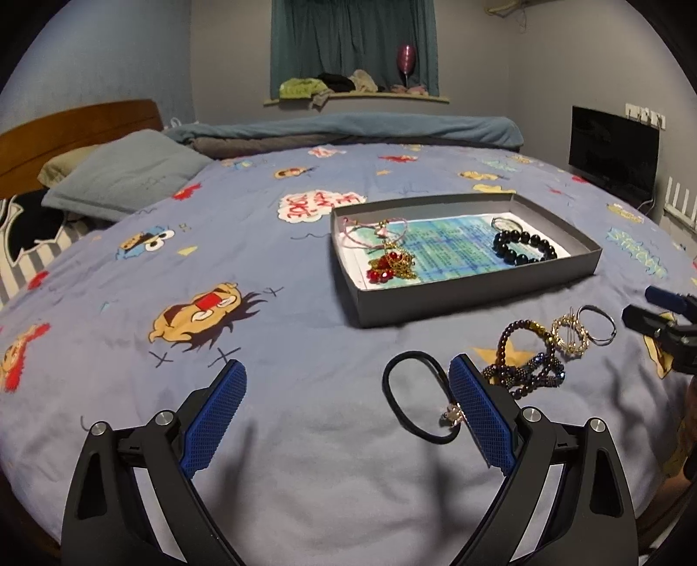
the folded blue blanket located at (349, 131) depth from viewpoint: 1054 millimetres
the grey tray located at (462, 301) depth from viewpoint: 197 millimetres
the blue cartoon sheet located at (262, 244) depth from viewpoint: 325 millimetres
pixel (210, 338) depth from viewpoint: 180 millimetres
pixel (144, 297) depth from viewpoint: 241 millimetres
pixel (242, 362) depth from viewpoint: 160 millimetres
